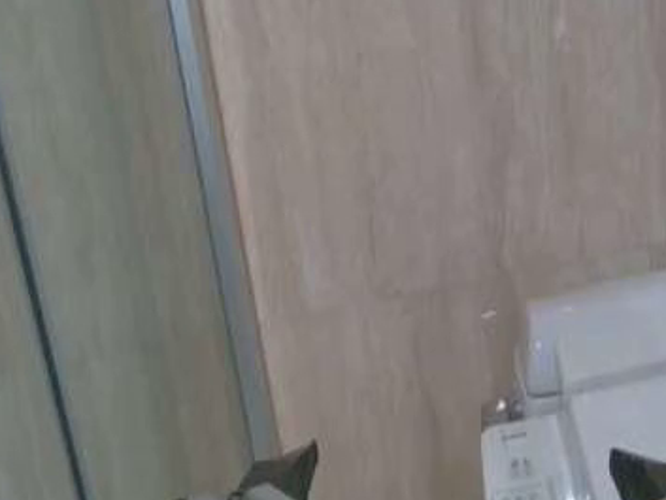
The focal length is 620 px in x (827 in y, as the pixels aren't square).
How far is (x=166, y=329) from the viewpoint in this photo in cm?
92.6

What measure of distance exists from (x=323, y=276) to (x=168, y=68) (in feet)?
0.967

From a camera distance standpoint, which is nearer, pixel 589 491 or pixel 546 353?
pixel 589 491

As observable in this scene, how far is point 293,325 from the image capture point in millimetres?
930

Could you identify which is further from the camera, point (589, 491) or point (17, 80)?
point (17, 80)

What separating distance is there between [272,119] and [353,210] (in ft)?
0.475

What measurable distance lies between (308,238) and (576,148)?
0.391 metres

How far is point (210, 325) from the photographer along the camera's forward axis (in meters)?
0.908

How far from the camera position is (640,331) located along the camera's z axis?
612mm

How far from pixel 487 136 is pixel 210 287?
0.418 m

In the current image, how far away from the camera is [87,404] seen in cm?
94.2

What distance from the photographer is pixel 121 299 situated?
3.084 feet

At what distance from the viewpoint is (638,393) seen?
541 mm

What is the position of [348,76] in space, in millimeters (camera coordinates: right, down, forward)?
(24, -177, 856)

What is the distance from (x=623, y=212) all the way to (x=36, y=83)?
827 millimetres

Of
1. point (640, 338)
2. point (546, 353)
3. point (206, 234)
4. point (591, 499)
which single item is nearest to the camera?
point (591, 499)

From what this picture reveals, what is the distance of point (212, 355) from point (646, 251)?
2.064ft

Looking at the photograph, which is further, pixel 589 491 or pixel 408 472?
pixel 408 472

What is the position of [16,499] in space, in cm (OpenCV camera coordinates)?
(-45.6, 27.6, 99.2)

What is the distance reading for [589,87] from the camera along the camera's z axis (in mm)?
801

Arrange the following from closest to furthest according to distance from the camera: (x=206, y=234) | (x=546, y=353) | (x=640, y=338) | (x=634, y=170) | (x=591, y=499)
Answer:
(x=591, y=499) < (x=640, y=338) < (x=546, y=353) < (x=634, y=170) < (x=206, y=234)

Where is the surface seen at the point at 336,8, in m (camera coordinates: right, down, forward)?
(0.009, -0.242, 0.844)

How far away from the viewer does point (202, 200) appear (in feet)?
2.943
